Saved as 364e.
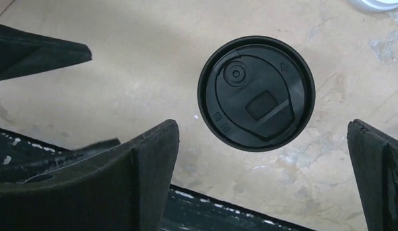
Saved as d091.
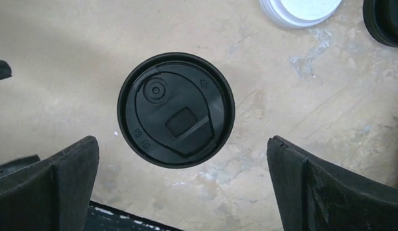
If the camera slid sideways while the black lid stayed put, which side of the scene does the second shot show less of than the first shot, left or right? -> left
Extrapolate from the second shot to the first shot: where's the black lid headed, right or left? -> right
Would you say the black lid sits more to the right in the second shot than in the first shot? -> no
